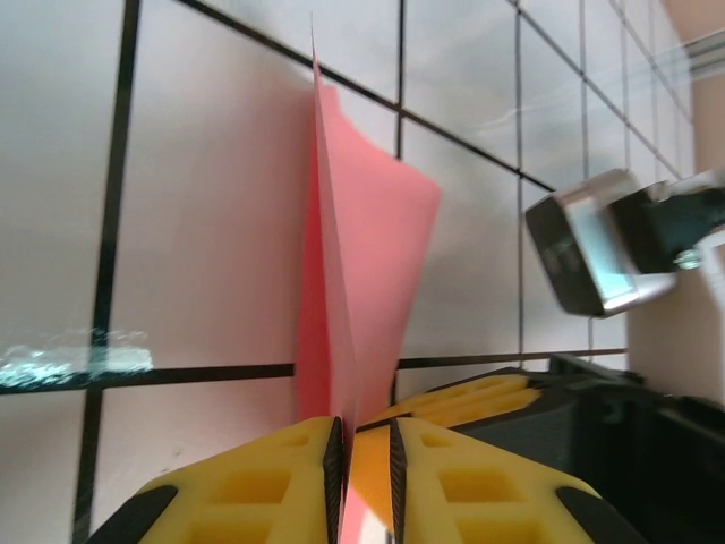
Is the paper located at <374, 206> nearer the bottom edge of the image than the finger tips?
No.
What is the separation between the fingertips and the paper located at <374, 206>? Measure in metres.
Close to 0.093 m.
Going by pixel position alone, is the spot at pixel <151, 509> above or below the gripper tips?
In the shot, the spot at pixel <151, 509> is below the gripper tips.
